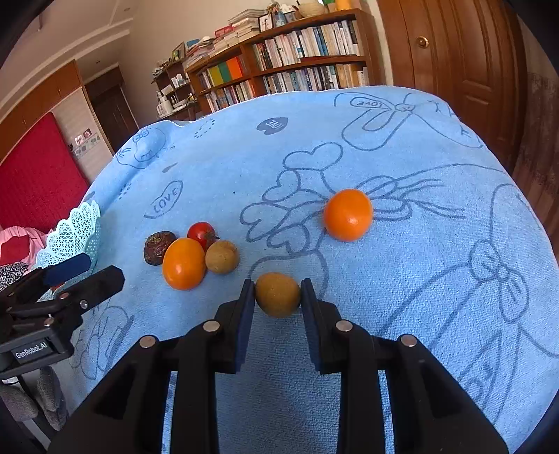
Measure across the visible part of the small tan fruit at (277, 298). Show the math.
True span ≈ 2.6 cm
Edges: (277, 272), (277, 317)
Span in the image = 317 − 272 = 45 px
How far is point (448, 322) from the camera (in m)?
0.09
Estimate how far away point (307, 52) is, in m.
0.91
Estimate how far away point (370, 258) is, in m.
0.14
